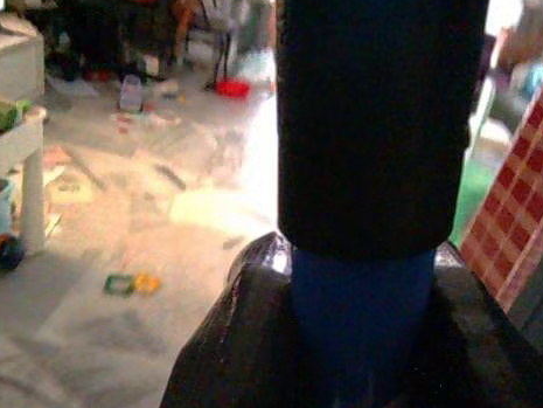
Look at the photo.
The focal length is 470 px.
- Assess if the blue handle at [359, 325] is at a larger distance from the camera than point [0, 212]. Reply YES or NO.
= NO
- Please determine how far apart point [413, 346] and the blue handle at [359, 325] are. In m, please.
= 0.011
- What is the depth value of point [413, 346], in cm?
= 6.9
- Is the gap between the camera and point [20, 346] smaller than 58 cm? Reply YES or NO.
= NO
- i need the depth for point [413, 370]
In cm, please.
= 7.1
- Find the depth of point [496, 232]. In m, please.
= 0.696
